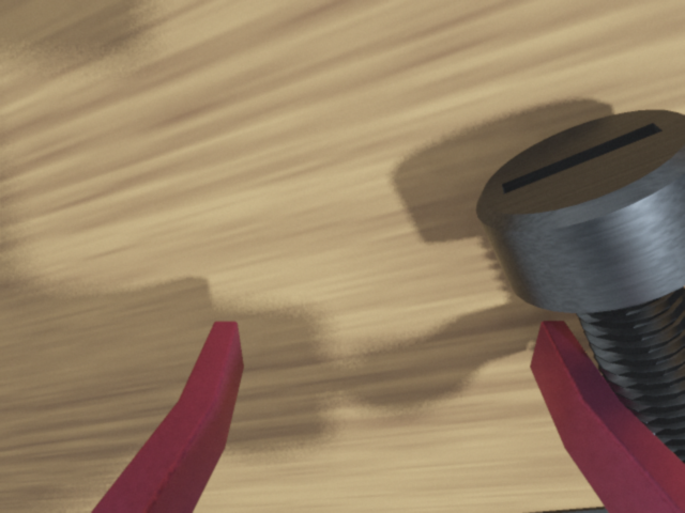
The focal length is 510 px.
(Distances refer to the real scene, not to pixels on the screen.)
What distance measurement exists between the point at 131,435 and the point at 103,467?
0.089 feet

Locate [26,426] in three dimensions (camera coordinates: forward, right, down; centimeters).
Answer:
(19.5, -12.0, 6.5)

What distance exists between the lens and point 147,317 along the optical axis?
0.154m

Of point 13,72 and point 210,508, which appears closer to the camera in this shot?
point 13,72

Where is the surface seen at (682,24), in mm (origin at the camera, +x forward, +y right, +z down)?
(92, 61, -42)

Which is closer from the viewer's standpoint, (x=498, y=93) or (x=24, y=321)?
(x=498, y=93)

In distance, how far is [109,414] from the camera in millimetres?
181

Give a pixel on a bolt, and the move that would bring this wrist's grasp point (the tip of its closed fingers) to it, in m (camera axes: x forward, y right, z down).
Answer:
(606, 250), offset (-0.046, 0.028, -0.022)

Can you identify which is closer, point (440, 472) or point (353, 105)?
point (353, 105)

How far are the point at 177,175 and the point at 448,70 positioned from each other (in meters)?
0.070

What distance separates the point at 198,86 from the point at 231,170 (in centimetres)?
2.0

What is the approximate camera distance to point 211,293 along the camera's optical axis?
0.145 metres

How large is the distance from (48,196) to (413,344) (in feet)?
0.351

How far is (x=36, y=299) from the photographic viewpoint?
0.525 ft

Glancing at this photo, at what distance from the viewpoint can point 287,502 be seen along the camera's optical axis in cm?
18.6

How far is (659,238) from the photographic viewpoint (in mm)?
75

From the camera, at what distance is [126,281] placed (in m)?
0.149

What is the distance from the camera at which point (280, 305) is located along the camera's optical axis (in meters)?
0.142
